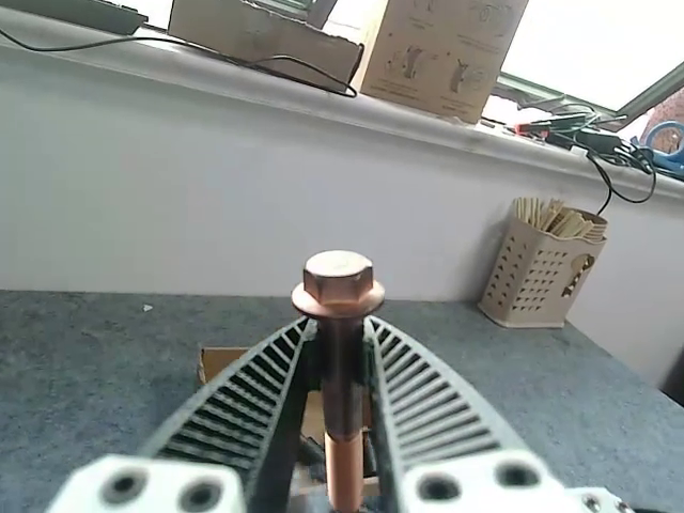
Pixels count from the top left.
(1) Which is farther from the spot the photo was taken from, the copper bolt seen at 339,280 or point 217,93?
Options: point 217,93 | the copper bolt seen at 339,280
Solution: point 217,93
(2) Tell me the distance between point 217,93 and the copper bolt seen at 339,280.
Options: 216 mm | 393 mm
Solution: 393 mm
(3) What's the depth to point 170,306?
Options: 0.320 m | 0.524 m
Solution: 0.524 m
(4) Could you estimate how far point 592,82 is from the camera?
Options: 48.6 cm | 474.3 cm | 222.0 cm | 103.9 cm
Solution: 103.9 cm
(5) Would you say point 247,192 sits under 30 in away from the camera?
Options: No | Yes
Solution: Yes
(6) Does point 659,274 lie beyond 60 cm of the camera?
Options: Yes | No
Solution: Yes
